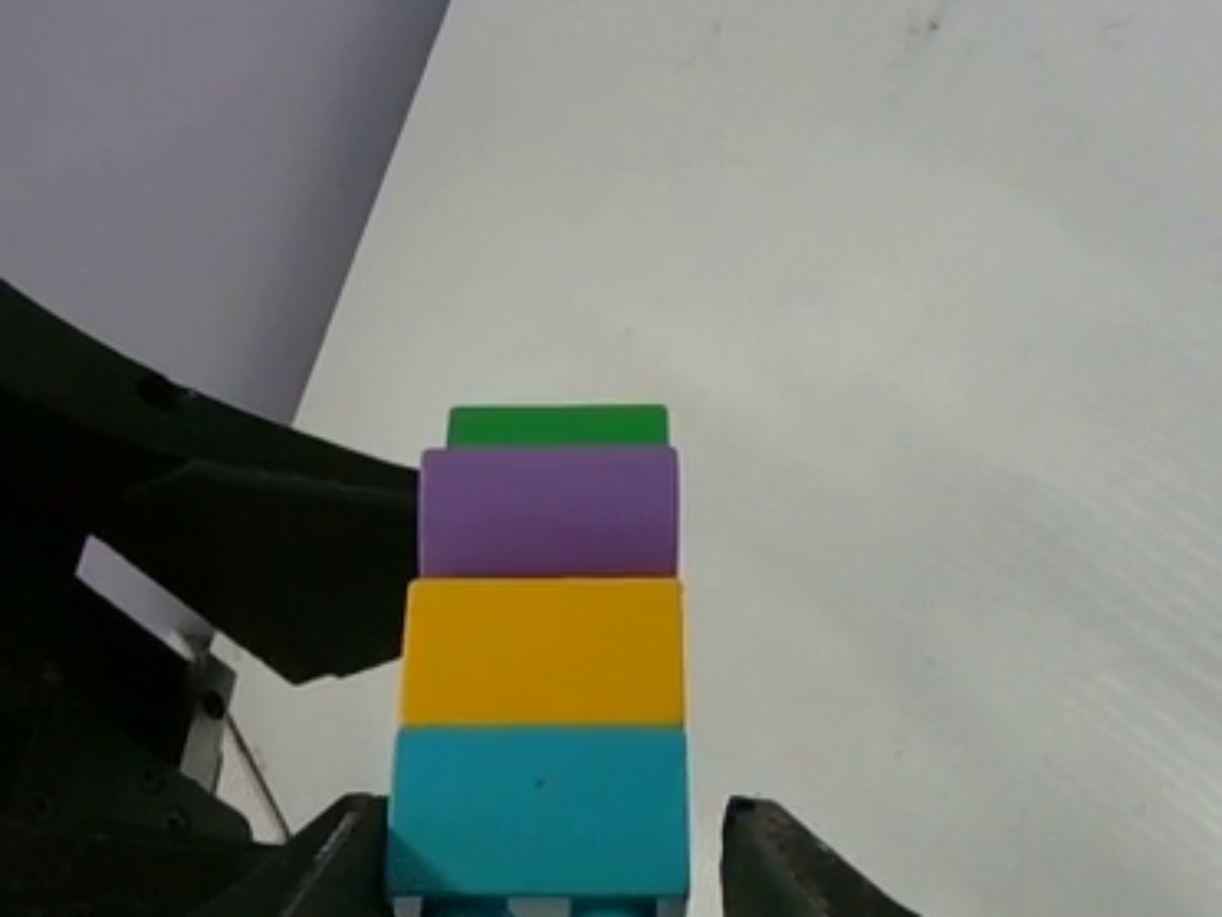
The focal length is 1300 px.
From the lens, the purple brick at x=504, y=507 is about 0.16 m away.
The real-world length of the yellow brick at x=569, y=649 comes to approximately 0.03 m.
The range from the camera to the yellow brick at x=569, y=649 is 0.14 m.
